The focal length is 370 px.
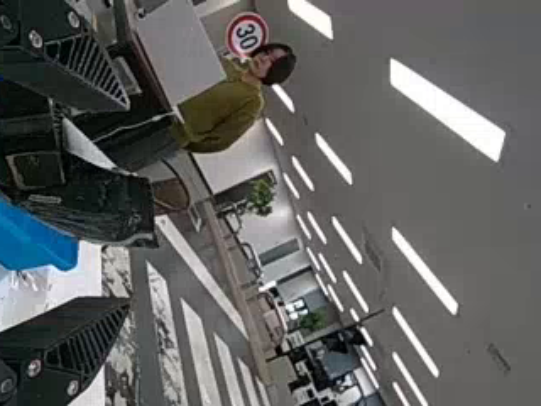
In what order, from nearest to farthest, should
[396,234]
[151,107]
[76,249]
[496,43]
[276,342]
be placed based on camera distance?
[76,249]
[151,107]
[496,43]
[396,234]
[276,342]

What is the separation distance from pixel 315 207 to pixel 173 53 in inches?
264.25

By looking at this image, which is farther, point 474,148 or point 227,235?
point 227,235

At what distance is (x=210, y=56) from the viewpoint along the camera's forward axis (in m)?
1.36

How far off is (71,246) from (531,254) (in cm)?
303.5

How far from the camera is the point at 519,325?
3.17m

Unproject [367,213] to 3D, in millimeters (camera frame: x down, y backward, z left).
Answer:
(172, -5752, -1504)

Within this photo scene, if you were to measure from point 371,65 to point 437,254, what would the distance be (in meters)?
2.18

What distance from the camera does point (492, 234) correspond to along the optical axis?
117.12 inches

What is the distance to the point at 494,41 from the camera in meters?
2.17

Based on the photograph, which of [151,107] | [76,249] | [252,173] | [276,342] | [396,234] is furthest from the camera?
[252,173]

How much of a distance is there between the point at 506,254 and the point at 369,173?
2.27 m

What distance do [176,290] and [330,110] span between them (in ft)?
10.95

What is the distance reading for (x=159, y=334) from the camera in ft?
9.40

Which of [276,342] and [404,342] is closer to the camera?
[404,342]

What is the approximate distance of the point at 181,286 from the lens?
159.64 inches

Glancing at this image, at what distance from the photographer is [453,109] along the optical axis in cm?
266.7

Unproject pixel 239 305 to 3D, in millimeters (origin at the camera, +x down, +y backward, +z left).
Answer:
(2011, -7201, 619)

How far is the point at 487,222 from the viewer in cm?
297.4

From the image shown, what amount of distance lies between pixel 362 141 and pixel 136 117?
378.0 centimetres

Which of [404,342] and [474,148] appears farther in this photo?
[404,342]

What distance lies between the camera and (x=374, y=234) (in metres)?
5.90

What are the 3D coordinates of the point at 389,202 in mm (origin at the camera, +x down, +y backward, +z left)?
(-10, -4734, -1518)
